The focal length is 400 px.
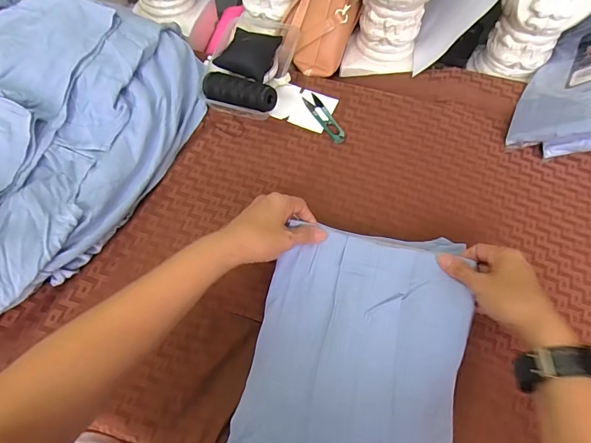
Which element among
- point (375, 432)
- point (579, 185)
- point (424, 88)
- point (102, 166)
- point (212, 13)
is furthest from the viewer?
point (212, 13)

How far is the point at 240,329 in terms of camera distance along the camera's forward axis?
1.474 feet

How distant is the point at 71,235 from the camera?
17.77 inches

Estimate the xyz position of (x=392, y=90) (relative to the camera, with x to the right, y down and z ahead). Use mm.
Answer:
(154, -209, 639)

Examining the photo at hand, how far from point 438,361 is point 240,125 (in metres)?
0.417

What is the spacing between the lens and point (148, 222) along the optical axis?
51.8 cm

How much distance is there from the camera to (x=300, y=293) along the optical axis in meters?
0.449

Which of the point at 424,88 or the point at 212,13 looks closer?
the point at 424,88

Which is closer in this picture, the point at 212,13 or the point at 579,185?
the point at 579,185

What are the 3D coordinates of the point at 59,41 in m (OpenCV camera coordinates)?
(-0.324, -0.247, 0.550)

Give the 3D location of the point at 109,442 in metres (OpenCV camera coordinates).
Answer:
(-0.239, 0.284, 0.515)

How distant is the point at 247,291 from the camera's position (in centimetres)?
47.6

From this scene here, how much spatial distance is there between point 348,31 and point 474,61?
22.1 cm

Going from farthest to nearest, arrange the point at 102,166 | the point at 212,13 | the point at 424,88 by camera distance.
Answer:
the point at 212,13
the point at 424,88
the point at 102,166

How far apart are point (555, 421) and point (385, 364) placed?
0.470 ft

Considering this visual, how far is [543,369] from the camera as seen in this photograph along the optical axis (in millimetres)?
325

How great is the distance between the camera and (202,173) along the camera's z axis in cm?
56.0

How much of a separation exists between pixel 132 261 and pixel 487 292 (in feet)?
1.321

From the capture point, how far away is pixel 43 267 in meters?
0.433

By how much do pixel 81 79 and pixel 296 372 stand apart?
0.469m

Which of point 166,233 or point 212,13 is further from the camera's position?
point 212,13

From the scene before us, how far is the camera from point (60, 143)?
531 mm

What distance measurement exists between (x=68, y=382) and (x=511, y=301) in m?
0.370
